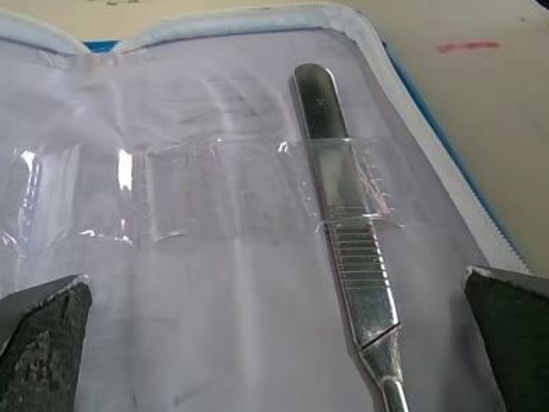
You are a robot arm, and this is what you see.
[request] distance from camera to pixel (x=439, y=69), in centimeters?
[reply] 17.2
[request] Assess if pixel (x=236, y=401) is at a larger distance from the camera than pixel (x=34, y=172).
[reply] No
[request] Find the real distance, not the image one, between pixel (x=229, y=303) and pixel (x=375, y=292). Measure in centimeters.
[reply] 2.6
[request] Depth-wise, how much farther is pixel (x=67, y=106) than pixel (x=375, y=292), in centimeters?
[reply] 3.6
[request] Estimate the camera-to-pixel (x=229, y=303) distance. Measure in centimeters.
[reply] 9.8
